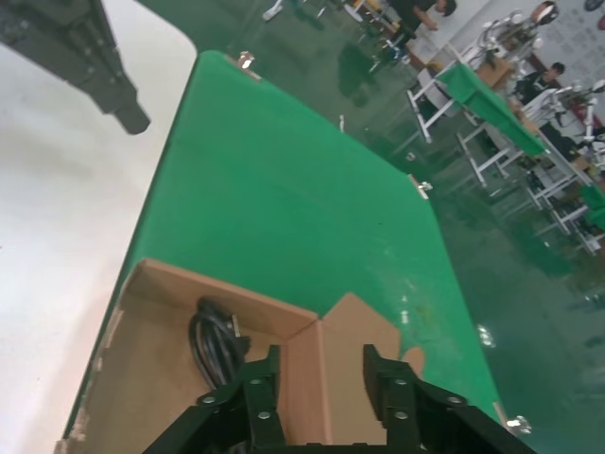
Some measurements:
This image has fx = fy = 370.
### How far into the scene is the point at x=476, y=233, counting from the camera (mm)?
3095 mm

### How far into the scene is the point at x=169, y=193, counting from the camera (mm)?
420 mm

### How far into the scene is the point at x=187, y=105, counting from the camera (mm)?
538 mm

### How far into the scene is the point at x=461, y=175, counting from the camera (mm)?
3807 mm

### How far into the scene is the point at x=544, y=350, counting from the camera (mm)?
2585 mm

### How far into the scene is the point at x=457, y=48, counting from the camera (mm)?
4433 mm

